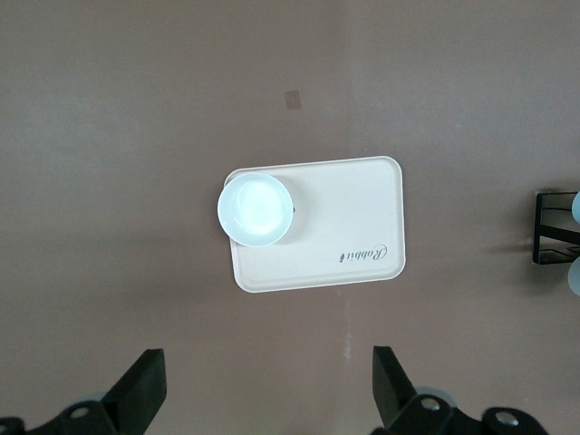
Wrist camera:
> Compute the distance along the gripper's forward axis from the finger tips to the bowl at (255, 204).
43.2 cm
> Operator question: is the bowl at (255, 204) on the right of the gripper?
nope
